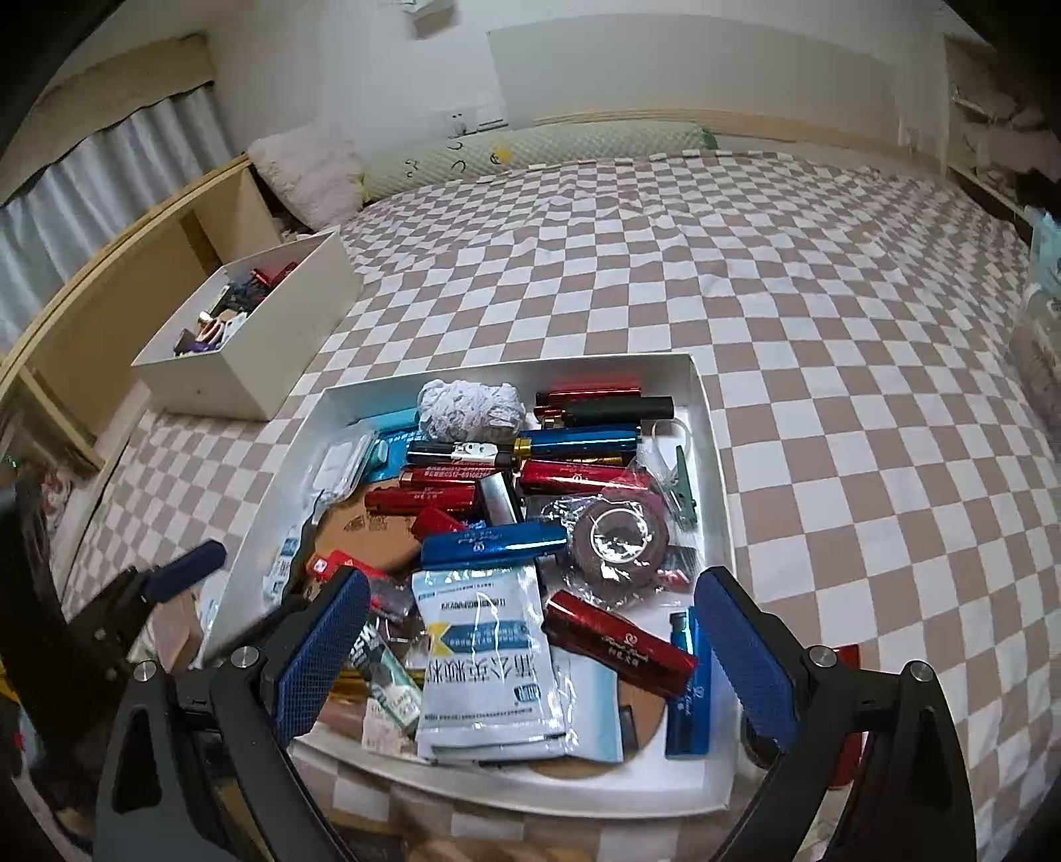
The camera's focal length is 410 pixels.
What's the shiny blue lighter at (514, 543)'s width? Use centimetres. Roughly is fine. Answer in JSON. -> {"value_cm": 2}
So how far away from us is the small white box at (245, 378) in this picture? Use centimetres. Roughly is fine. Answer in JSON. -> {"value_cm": 36}
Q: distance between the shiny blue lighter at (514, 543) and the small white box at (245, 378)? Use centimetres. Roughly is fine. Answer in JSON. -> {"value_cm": 37}
